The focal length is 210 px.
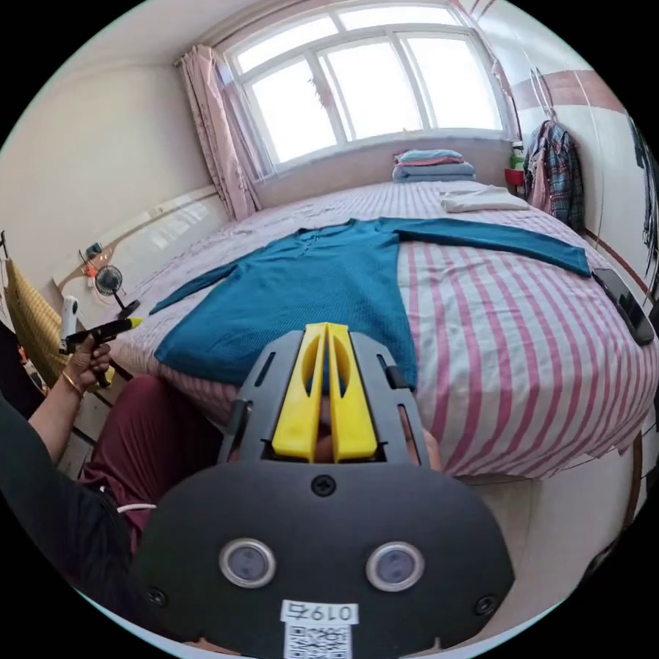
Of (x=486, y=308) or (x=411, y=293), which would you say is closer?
(x=486, y=308)

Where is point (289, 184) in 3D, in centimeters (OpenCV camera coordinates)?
(-60.5, -219.7, 266.5)

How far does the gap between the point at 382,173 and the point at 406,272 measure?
261.8cm

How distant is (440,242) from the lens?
0.60 m

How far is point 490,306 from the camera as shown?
0.34 metres

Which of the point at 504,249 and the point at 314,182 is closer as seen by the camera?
the point at 504,249

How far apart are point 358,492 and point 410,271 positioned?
0.57 meters

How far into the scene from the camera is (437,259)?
53.8cm

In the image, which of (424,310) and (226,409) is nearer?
(424,310)

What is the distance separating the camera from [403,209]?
3.379 ft

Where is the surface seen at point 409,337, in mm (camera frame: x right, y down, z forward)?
(135, 14, 336)

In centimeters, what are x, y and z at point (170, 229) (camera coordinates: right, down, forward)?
(-210.7, -132.5, 205.5)

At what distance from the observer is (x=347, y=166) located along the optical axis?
2.30 metres

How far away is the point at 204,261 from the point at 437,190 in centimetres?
197.5

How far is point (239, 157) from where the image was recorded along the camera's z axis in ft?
7.89

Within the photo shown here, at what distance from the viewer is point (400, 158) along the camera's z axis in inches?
65.44

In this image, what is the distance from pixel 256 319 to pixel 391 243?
514mm

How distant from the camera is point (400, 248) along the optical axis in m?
0.66

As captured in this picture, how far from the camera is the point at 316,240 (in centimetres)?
94.0

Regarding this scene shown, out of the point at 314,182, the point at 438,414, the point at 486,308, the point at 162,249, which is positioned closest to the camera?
the point at 438,414

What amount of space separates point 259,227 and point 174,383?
176.1 centimetres

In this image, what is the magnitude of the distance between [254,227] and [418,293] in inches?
79.33

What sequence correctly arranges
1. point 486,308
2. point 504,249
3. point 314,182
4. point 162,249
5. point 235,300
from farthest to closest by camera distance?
point 314,182 → point 162,249 → point 235,300 → point 504,249 → point 486,308
